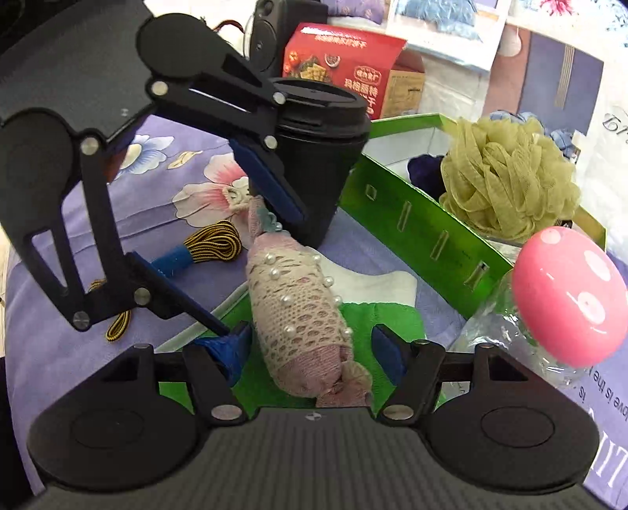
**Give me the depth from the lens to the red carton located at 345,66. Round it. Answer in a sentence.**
It's 39cm away.

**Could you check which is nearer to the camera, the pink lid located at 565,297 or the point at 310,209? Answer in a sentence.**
That's the pink lid located at 565,297.

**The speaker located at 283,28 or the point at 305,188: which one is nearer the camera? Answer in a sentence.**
That's the point at 305,188.

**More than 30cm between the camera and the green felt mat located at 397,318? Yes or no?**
No

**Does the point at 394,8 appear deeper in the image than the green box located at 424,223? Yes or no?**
Yes

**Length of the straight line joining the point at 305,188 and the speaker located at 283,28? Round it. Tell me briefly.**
Roughly 47cm.

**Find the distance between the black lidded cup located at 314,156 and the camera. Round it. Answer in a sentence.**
I'd estimate 17cm.

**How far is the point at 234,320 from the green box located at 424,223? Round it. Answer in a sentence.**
My estimate is 15cm.

